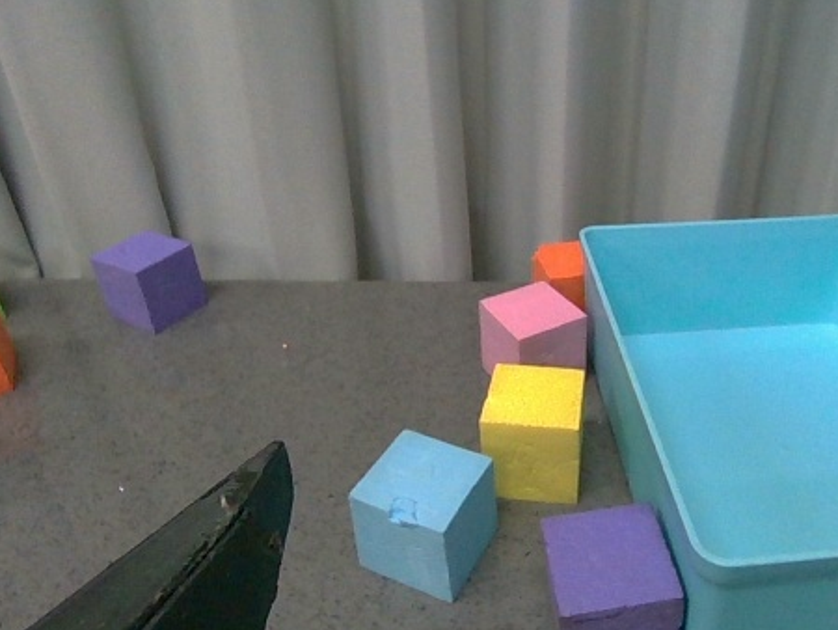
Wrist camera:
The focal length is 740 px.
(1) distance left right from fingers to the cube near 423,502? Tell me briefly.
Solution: Best guess: 6.2 cm left.
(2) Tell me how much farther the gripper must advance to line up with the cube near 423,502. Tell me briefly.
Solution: 21.2 cm in the pointing direction.
